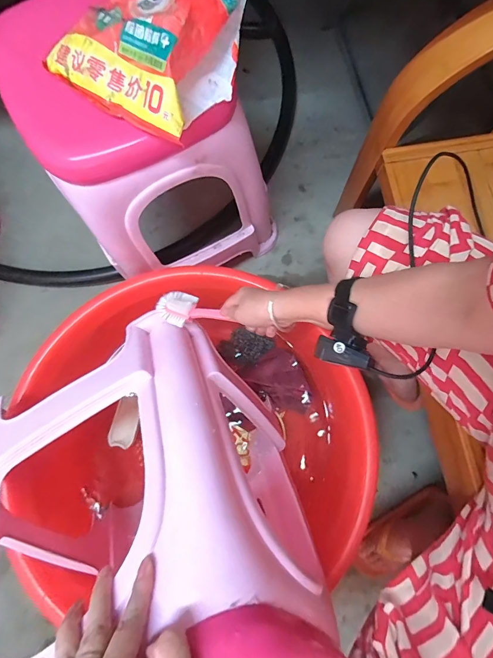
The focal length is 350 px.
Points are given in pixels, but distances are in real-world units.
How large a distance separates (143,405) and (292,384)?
37.4 centimetres

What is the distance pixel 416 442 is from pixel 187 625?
68.3 centimetres

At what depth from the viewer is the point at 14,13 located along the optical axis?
470mm

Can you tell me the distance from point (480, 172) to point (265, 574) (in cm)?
63.0

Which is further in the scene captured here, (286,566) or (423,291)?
(286,566)

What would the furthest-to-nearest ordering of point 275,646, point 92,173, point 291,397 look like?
point 291,397, point 92,173, point 275,646

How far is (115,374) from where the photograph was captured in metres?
0.554

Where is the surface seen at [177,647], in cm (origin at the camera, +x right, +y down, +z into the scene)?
(-4.4, 21.4, 26.5)

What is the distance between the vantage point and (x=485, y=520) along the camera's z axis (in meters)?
0.417

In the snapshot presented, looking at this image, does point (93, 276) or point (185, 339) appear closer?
point (185, 339)

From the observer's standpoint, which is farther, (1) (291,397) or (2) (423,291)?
(1) (291,397)

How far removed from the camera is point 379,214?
428 mm

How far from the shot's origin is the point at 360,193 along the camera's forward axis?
638 mm

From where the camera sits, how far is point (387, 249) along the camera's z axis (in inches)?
16.07

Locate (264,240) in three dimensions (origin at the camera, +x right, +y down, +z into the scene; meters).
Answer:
(0.053, -0.235, 0.856)

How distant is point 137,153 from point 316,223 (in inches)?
21.37

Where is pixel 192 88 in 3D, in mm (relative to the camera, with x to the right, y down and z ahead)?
(-67, -316, 426)

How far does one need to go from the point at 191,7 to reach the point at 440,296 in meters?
0.414

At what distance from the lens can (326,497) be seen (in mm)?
746

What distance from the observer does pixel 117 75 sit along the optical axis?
1.333 feet

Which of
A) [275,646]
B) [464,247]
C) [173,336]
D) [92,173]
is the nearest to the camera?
[275,646]

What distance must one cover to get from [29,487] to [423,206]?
83.1 centimetres

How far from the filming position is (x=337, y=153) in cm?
89.7
